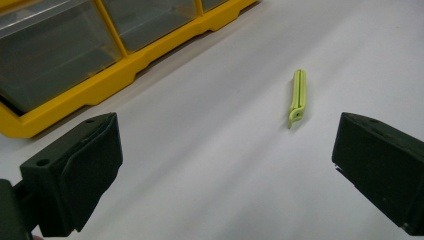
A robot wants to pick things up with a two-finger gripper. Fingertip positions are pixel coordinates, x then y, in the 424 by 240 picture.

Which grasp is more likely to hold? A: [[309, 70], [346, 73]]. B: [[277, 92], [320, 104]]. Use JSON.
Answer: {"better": "B", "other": "misses"}

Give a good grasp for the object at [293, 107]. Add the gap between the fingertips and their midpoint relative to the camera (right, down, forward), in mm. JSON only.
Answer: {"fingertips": [[279, 98], [318, 102]], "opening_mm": 33, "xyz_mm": [76, -18, 192]}

